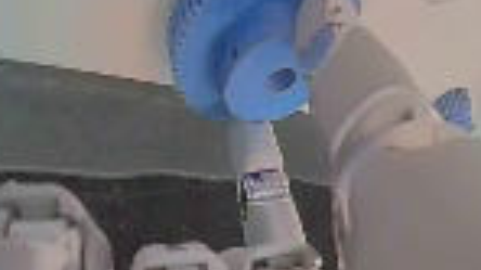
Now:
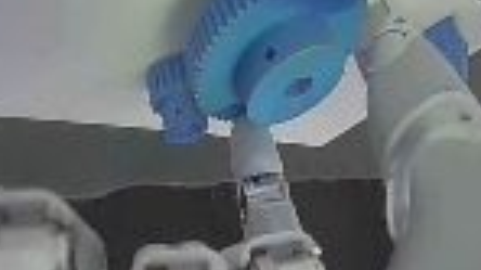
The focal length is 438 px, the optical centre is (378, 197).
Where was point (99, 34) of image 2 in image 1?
[428, 75]
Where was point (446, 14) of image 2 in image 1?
out of view
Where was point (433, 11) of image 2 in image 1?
out of view
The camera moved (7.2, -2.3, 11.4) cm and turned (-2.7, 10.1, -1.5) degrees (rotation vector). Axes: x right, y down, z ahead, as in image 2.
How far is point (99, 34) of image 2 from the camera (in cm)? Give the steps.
Same point in image 1: (428, 75)
Lens distortion: too large to triangulate
Depth by eye: about 11.3 cm
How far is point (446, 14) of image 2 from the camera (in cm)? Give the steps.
Same point in image 1: out of view, so can't triangulate
Depth by eye: about 20.1 cm
